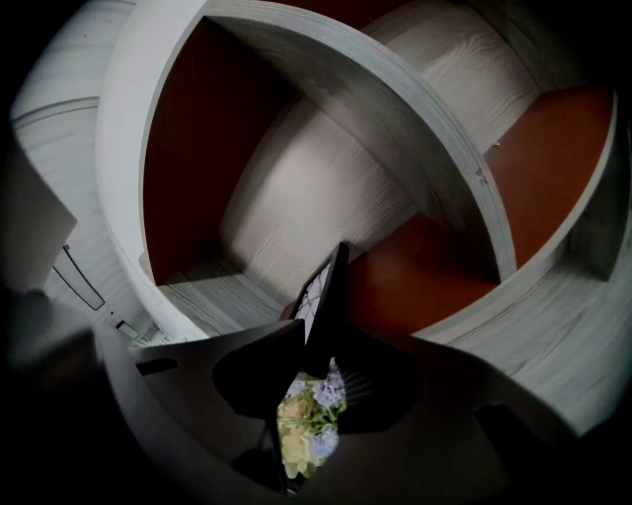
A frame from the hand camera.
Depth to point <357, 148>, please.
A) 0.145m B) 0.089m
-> A
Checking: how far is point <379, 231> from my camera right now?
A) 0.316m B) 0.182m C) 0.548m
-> B
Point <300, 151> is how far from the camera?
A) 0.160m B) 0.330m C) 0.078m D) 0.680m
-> A
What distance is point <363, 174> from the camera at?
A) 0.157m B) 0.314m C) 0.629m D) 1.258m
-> A
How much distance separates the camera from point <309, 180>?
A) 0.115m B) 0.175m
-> B
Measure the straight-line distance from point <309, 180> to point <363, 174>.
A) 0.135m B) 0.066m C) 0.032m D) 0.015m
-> B
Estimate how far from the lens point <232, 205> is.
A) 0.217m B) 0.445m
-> A
